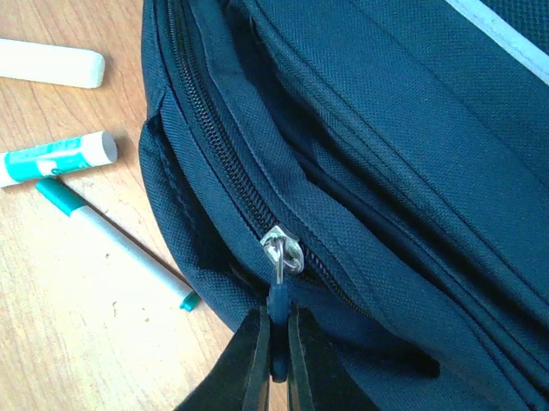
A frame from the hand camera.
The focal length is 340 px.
**Question:** Please compute the straight-line distance between the glue stick at x=52, y=157 and pixel x=170, y=58.
**Answer:** roughly 124 mm

**Question:** What depth does the camera see the marker at x=118, y=242 at?
**Answer:** roughly 207 mm

**Question:** Report the depth value at pixel x=170, y=58.
**Answer:** roughly 121 mm

